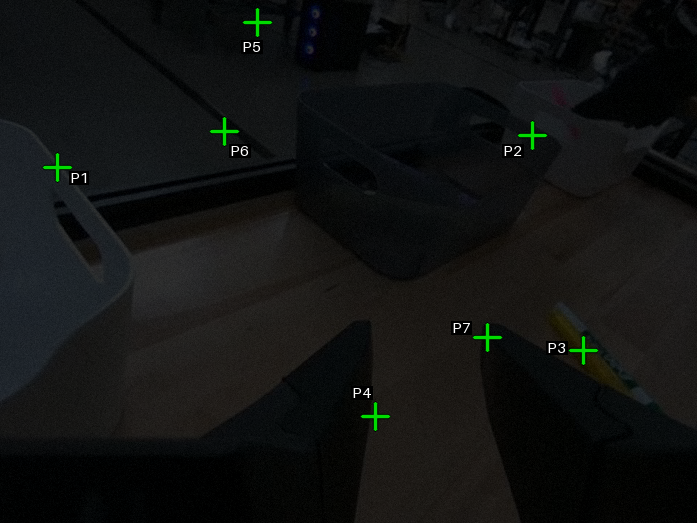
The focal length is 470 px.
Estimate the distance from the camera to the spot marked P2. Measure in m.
0.400
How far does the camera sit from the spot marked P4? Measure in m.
0.236
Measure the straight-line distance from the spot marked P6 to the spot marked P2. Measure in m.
2.311
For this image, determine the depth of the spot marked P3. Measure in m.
0.294
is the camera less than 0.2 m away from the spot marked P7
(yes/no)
Yes
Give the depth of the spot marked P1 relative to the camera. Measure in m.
0.209
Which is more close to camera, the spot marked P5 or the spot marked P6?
spot marked P6
